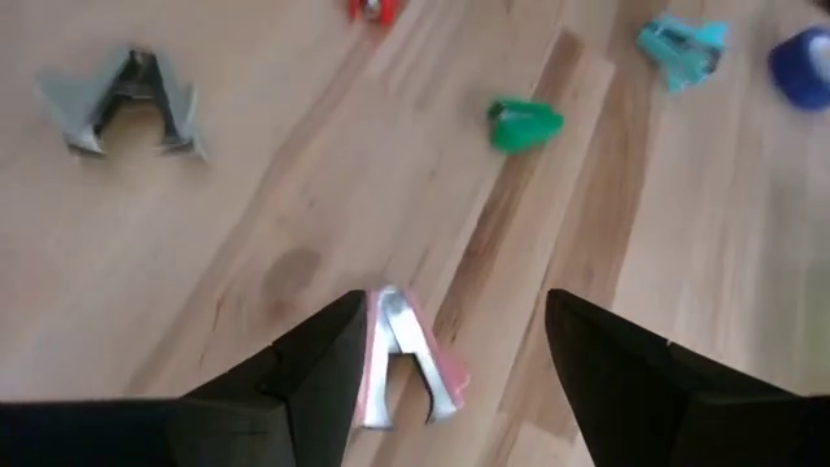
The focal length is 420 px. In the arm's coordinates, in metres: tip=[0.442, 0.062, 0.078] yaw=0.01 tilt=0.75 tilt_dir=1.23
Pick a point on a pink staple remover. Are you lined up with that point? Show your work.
Pink staple remover: pixel (419, 340)
Going straight down, the gripper lands at: (393, 333)
Error right in the image ≈ 0.012 m
Error up in the image ≈ -0.002 m
Image right, in the arm's axes = (cos(yaw), sin(yaw)) = (cos(0.01), sin(0.01)) = (1.000, 0.010)
Image up, in the arm's axes = (-sin(yaw), cos(yaw)) = (-0.010, 1.000)
Move = error right · image right + error up · image up = 0.012 · (1.000, 0.010) + (-0.002) · (-0.010, 1.000) = (0.012, -0.002) m
Goal = tip + move = (0.442, 0.062) + (0.012, -0.002) = (0.454, 0.060) m
Distance to move = √(0.012² + (-0.002)²) = 0.012 m
Lined up (within 0.02 m)? 0.012 < 0.02, so yes
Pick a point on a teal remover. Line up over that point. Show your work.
Teal remover: pixel (681, 47)
Going straight down, the gripper lands at: (393, 333)
Error right in the image ≈ 0.187 m
Error up in the image ≈ 0.192 m
Image right, in the arm's axes = (cos(yaw), sin(yaw)) = (cos(0.01), sin(0.01)) = (1.000, 0.010)
Image up, in the arm's axes = (-sin(yaw), cos(yaw)) = (-0.010, 1.000)
Move = error right · image right + error up · image up = 0.187 · (1.000, 0.010) + 0.192 · (-0.010, 1.000) = (0.185, 0.194) m
Goal = tip + move = (0.442, 0.062) + (0.185, 0.194) = (0.627, 0.256) m
Distance to move = √(0.185² + 0.194²) = 0.268 m
Lined up already (within 0.02 m)? 0.268 ≥ 0.02, so no
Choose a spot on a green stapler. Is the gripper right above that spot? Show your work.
Green stapler: pixel (524, 123)
Going straight down, the gripper lands at: (393, 333)
Error right in the image ≈ 0.063 m
Error up in the image ≈ 0.108 m
Image right, in the arm's axes = (cos(yaw), sin(yaw)) = (cos(0.01), sin(0.01)) = (1.000, 0.010)
Image up, in the arm's axes = (-sin(yaw), cos(yaw)) = (-0.010, 1.000)
Move = error right · image right + error up · image up = 0.063 · (1.000, 0.010) + 0.108 · (-0.010, 1.000) = (0.062, 0.109) m
Goal = tip + move = (0.442, 0.062) + (0.062, 0.109) = (0.504, 0.171) m
Distance to move = √(0.062² + 0.109²) = 0.125 m
Lined up (within 0.02 m)? 0.125 ≥ 0.02, so no
